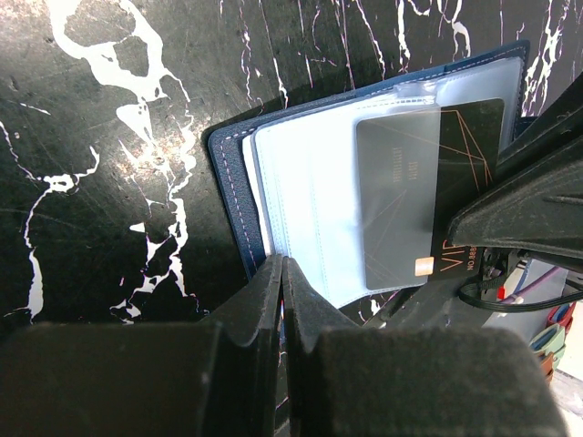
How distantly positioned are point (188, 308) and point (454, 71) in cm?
13.8

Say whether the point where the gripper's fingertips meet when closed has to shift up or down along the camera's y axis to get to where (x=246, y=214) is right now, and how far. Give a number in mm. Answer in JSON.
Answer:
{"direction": "up", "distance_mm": 21}

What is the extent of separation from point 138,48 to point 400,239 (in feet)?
0.401

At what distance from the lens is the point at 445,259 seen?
16.2cm

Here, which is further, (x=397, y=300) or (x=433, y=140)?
(x=397, y=300)

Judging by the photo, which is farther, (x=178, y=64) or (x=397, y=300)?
(x=397, y=300)

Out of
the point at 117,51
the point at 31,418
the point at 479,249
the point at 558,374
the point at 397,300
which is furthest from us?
the point at 558,374

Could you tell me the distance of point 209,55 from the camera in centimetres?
11.3

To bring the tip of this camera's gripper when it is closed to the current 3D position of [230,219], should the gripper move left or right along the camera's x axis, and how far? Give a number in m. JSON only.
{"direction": "left", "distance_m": 0.018}

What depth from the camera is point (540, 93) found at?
29.4 cm

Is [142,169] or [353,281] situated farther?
[353,281]

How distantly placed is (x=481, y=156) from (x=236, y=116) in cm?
9.6

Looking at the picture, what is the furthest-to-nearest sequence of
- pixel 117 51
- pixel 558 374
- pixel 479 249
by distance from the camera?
pixel 558 374 → pixel 479 249 → pixel 117 51

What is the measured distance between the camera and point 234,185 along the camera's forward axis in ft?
0.415

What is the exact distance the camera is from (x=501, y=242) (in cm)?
14.2

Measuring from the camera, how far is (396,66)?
0.558 feet

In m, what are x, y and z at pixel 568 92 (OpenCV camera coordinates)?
(0.114, -0.052, 0.141)

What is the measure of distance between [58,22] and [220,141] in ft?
0.171

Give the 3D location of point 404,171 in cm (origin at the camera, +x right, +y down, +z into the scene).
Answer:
(4.7, -2.0, 14.2)

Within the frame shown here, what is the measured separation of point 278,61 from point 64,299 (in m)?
0.105

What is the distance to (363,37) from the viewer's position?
152mm

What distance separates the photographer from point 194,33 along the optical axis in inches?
4.24

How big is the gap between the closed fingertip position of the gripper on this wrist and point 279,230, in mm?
17

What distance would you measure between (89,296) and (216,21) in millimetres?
94

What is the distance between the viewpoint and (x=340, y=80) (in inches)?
5.91

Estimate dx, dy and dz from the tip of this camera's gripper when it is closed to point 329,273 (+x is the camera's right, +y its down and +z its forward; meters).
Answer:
(0.022, 0.005, 0.011)

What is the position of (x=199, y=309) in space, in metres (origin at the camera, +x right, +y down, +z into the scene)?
(-0.033, 0.034, 0.137)
